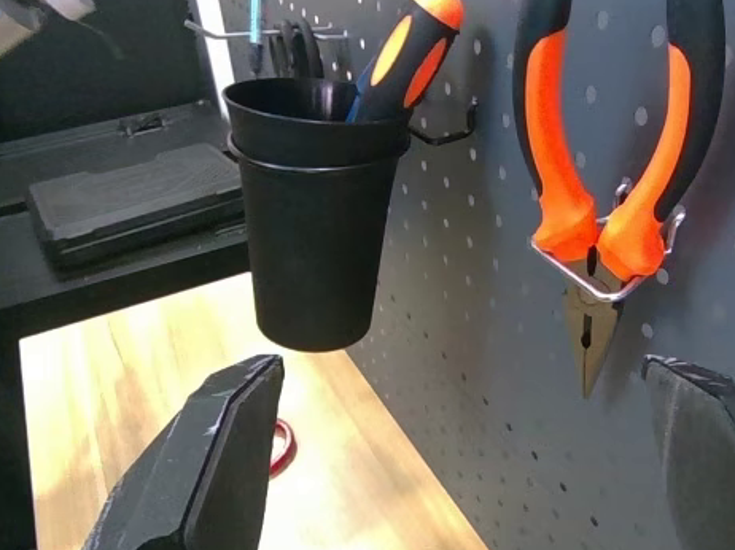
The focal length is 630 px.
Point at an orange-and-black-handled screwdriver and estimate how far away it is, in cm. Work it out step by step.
Pixel: (395, 83)
Edges: (384, 45), (433, 76)
Apparent size = sqrt((433 - 384)^2 + (76 - 45)^2) = 58 px
Actual size ≈ 2.3 cm
Depth = focal length * actual size / apparent size = 630 * 2.3 / 58 = 25.0 cm
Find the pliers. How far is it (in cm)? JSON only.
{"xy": [606, 263], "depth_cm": 21.0}
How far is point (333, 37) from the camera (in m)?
0.39
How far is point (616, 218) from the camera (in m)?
0.20
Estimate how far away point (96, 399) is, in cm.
58.6
